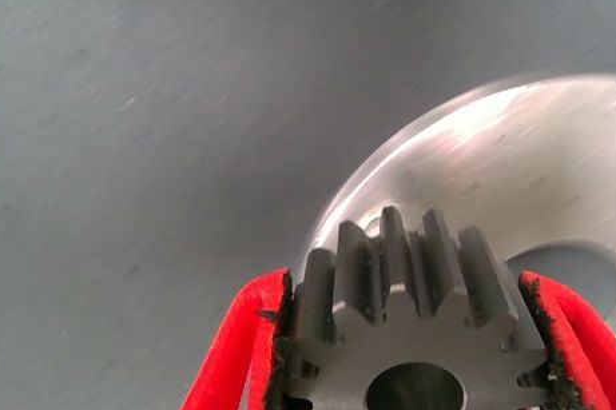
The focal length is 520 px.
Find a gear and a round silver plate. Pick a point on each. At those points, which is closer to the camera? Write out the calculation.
Gear: at (417, 346), depth ≈ 7.6 cm
Round silver plate: at (589, 159), depth ≈ 13.6 cm
Compare the depths: 7.6 < 13.6
Answer: gear
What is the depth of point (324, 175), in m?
0.135
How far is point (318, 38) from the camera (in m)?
0.121
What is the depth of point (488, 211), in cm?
13.9
